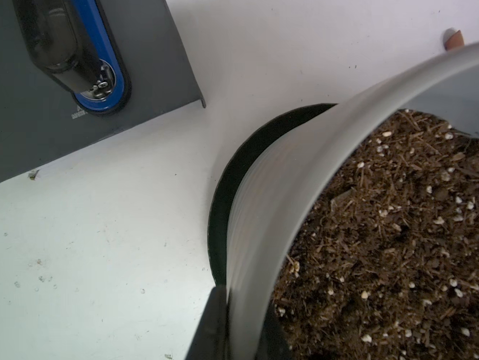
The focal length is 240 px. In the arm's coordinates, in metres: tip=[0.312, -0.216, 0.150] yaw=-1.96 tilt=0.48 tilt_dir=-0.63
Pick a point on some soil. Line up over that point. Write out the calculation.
Soil: pixel (407, 290)
Spot straight below the gripper: (240, 298)
Error right in the picture ≈ 0.114 m
Error up in the picture ≈ -0.029 m (measured in the arm's xy plane; from this camera angle, the point appears above the landing spot)
Picture right, in the arm's axes = (cos(yaw), sin(yaw)) = (cos(-1.96), sin(-1.96)) = (-0.379, -0.925)
Picture up, in the arm's axes = (-sin(yaw), cos(yaw)) = (0.925, -0.379)
Move = error right × picture right + error up × picture up = 0.114 × (-0.379, -0.925) + (-0.029) × (0.925, -0.379) = (-0.070, -0.094) m
Target = tip + move = (0.312, -0.216) + (-0.070, -0.094) = (0.242, -0.310) m
Distance to move = √((-0.070)² + (-0.094)²) = 0.117 m
Already lined up (within 0.02 m)? 0.117 ≥ 0.02, so no
